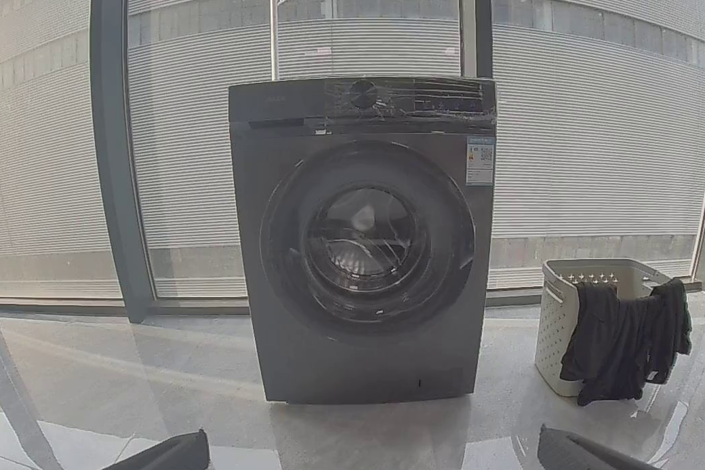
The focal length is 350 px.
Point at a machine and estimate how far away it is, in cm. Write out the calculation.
Pixel: (363, 181)
Edge pixels: (241, 242), (489, 238)
Size in pixels = sqrt((489 - 241)**2 + (242 - 238)**2) = 248 px
Physical size ~ 57.7 cm
Depth = focal length * physical size / size in pixels = 350 * 57.7 / 248 = 81.4 cm
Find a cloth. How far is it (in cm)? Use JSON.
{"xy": [626, 344], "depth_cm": 79.2}
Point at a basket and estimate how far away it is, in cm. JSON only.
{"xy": [634, 279], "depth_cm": 98.6}
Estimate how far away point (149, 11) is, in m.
1.153
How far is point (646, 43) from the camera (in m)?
1.213
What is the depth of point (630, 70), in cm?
126.2
